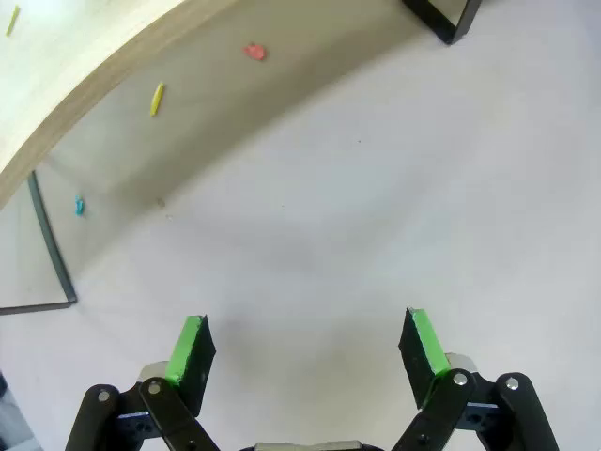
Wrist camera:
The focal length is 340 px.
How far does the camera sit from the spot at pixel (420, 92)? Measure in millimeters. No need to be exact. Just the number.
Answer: 237
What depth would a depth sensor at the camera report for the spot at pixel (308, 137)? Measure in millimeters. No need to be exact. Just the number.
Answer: 245
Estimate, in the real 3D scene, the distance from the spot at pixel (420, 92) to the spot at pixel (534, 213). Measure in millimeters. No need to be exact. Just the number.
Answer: 130
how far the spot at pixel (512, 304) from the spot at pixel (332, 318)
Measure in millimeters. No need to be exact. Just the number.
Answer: 137
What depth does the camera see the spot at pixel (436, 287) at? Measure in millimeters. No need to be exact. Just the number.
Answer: 226
